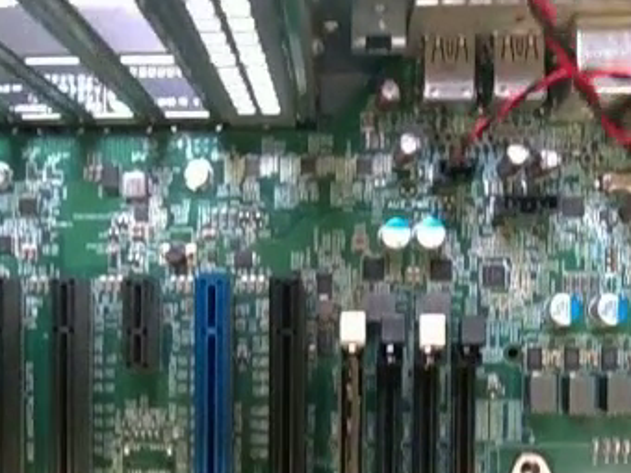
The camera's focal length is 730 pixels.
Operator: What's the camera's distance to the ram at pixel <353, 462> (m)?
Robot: 0.187 meters
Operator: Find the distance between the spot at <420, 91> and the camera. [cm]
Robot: 20.5 centimeters
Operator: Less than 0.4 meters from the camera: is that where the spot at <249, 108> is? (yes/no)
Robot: Yes
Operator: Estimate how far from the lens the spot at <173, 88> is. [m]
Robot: 0.184 meters
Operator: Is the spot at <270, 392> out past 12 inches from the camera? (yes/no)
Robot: No
